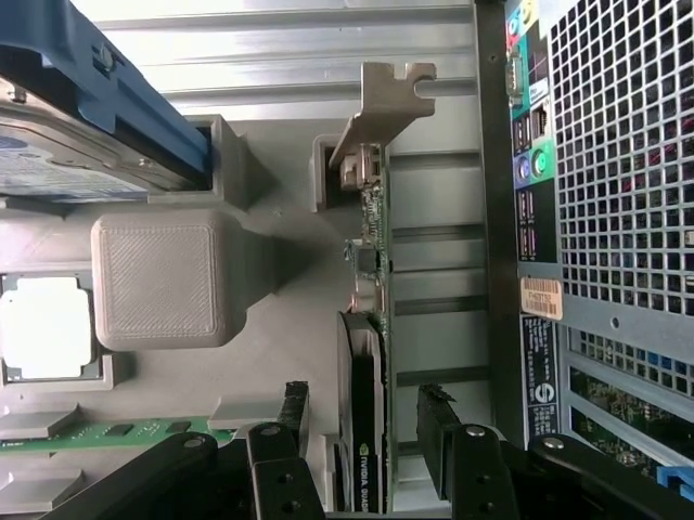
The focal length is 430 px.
Seen from the camera, pixel (634,393) lies at a depth of 15.0 cm.
Comparing pixel (299,42) and pixel (434,419), the more distant object is pixel (299,42).
The distance between the lens and pixel (211,326) is 8.6 cm.
The depth at pixel (653,254) is 12.8 cm.
The real-world distance between pixel (211,326) and pixel (413,288) is approximately 16.2 cm.
